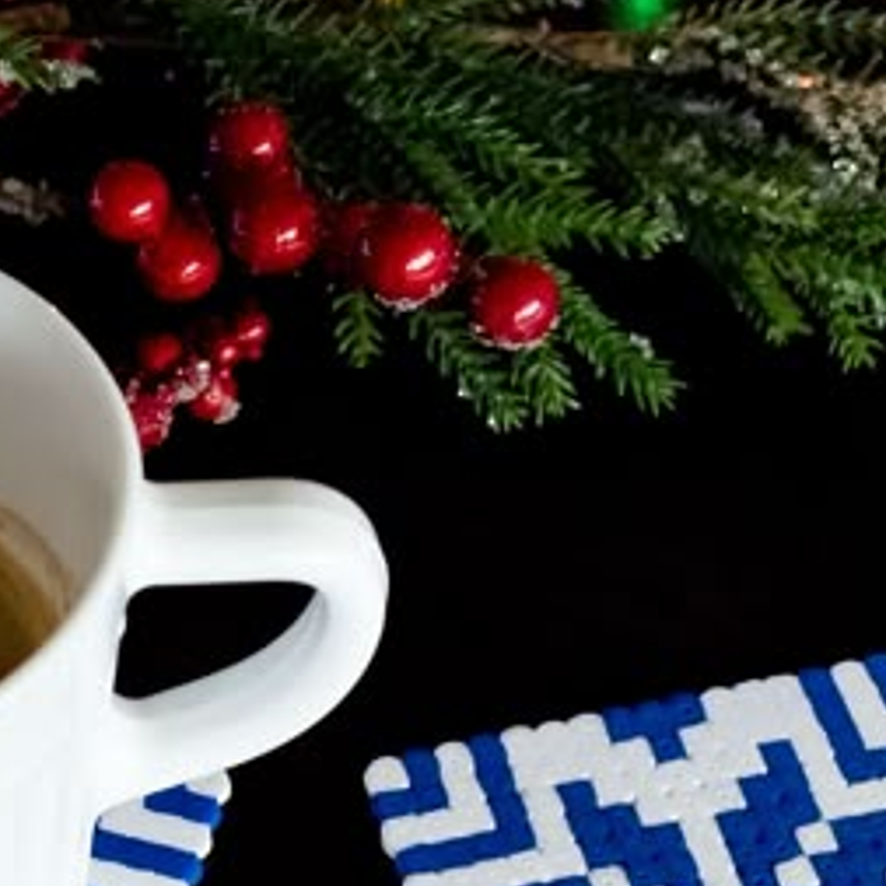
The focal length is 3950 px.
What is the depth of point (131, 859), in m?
0.604
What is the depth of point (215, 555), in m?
0.531
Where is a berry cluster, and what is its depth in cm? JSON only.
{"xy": [288, 243], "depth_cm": 62.5}
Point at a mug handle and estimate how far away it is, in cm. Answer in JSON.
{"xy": [278, 667], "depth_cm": 55.5}
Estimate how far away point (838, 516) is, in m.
0.649
